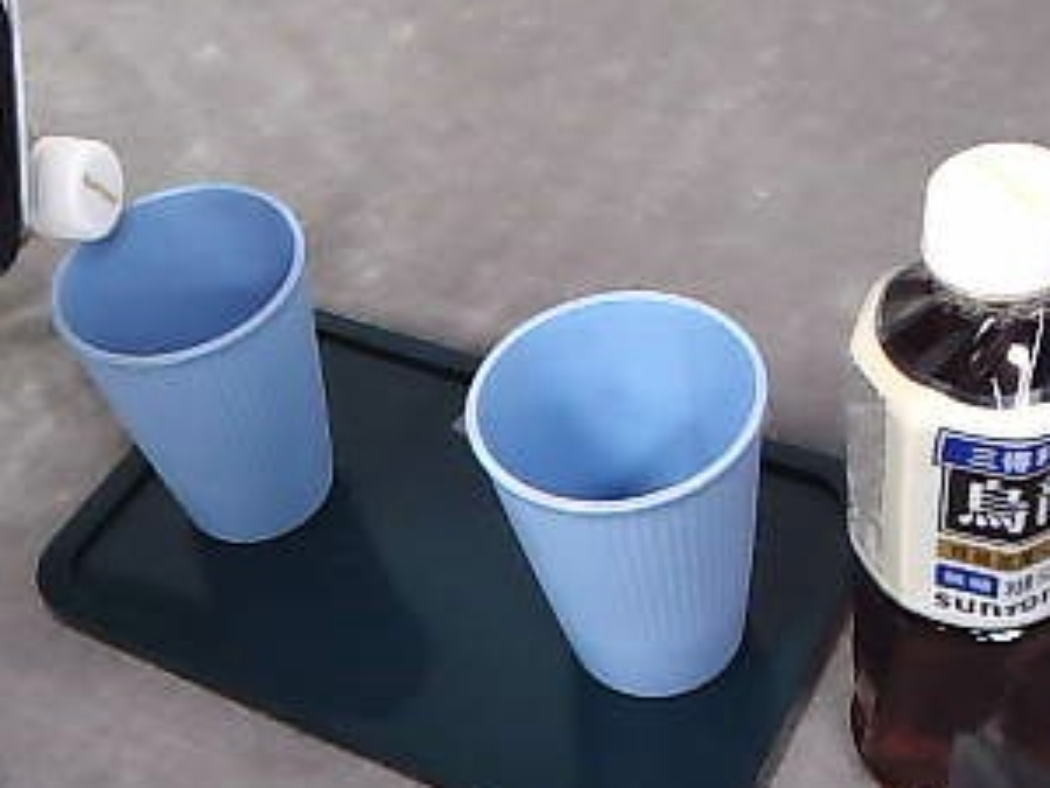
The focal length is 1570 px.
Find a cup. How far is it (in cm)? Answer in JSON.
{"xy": [183, 309], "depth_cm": 54.0}
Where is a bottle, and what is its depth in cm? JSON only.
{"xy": [992, 355], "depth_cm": 33.2}
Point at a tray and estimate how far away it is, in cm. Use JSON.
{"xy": [386, 628], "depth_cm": 52.0}
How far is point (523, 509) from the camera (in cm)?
42.5
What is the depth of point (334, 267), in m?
0.654
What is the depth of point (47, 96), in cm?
77.4
